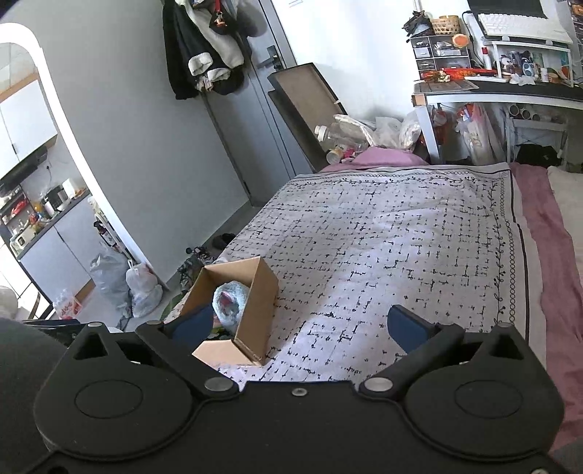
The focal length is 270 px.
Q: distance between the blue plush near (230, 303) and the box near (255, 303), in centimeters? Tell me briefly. It's about 4.6 cm.
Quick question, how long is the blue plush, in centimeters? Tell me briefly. Looks like 8.3 cm.
